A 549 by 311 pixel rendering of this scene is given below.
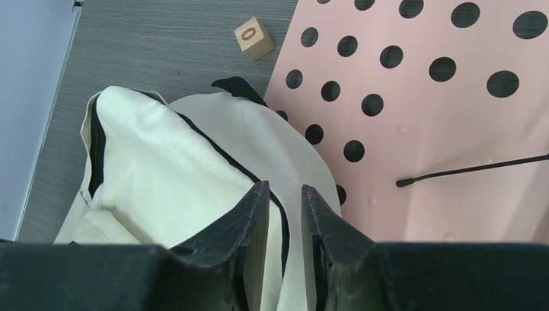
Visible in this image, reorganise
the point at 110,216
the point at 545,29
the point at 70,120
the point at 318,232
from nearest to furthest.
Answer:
the point at 318,232 < the point at 545,29 < the point at 110,216 < the point at 70,120

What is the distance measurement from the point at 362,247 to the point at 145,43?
465mm

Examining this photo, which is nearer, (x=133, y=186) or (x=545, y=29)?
(x=545, y=29)

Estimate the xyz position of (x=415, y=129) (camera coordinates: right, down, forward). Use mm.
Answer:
(114, -21, 262)

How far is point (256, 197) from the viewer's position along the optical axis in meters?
0.126

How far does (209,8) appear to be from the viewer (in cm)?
42.3

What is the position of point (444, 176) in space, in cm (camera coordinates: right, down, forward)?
(13.2, 1.6, 24.8)

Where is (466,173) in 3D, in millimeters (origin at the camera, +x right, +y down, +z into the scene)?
(144, 13, 239)

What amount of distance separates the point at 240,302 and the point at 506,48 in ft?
0.853

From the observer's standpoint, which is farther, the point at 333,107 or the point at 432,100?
the point at 333,107

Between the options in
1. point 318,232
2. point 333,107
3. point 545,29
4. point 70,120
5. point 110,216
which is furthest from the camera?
point 70,120

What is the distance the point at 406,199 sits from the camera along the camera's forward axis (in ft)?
0.859

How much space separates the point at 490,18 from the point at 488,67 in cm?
3.8

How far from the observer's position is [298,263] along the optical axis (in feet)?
0.635

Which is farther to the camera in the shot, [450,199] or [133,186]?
[133,186]

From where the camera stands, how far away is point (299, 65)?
12.86 inches

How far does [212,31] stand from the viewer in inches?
16.41

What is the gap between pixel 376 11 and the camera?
0.287 m

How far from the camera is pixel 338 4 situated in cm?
30.8

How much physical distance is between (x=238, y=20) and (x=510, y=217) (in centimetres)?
34.6

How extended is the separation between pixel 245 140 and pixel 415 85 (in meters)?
0.146

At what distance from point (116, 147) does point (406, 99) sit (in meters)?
0.274

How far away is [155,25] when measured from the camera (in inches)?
18.03
